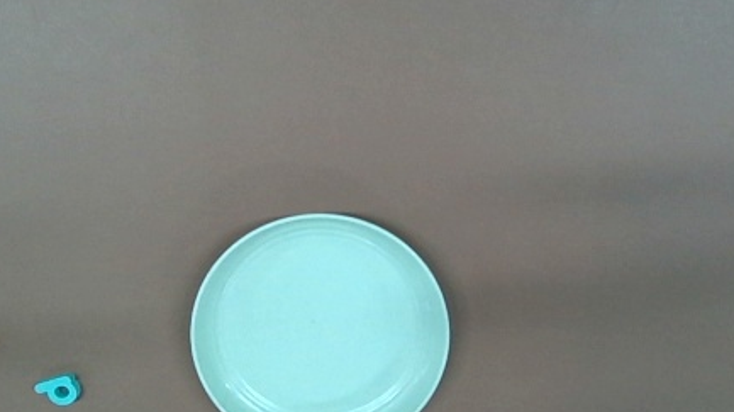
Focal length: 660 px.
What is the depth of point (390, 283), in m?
0.513
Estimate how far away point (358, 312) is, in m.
0.520
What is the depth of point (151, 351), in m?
0.531
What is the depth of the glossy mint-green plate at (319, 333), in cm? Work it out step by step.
True size ≈ 19.7 cm
Opposite edges: (192, 334), (448, 334)
Size in pixels = 448 - 192 = 256 px
Distance = focal length * true size / size in pixels = 660 * 19.7 / 256 = 50.8 cm
